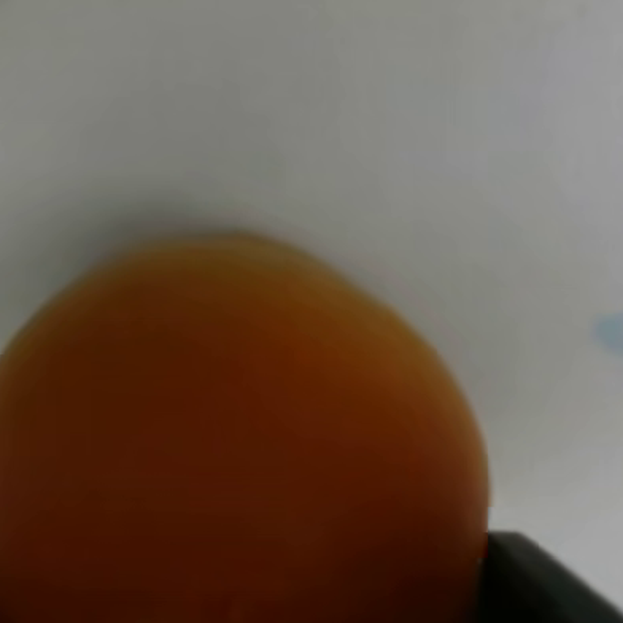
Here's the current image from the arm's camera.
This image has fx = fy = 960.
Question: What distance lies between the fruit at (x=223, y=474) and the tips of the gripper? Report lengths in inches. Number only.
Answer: 1.4

